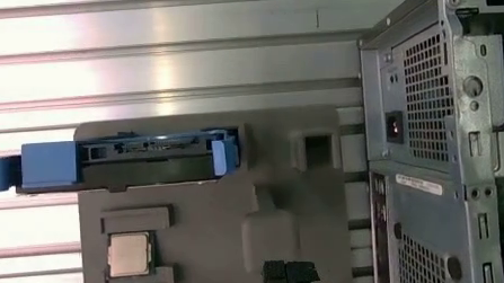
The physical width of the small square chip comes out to 3 cm.
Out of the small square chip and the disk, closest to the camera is the disk.
